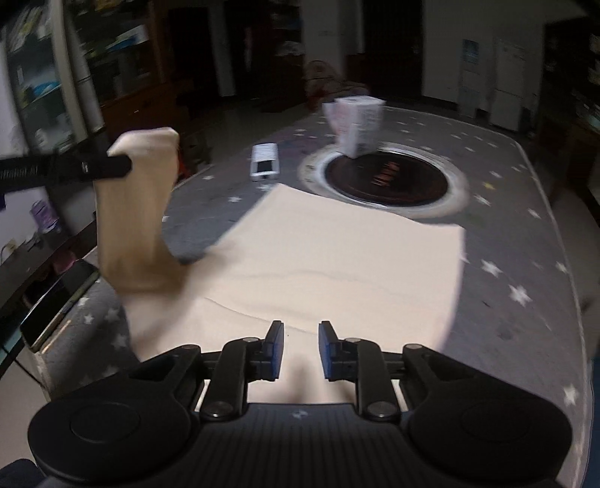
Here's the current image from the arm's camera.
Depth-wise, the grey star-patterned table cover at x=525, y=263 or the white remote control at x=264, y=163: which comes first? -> grey star-patterned table cover
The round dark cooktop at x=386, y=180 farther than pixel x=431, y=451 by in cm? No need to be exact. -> 43
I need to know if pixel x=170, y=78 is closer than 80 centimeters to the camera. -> No
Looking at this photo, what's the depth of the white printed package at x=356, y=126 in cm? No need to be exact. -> 49
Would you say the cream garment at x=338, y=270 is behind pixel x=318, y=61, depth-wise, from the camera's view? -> No
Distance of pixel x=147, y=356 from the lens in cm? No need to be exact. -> 23
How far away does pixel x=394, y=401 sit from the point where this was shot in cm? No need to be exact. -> 6
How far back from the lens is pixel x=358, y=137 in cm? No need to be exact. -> 51
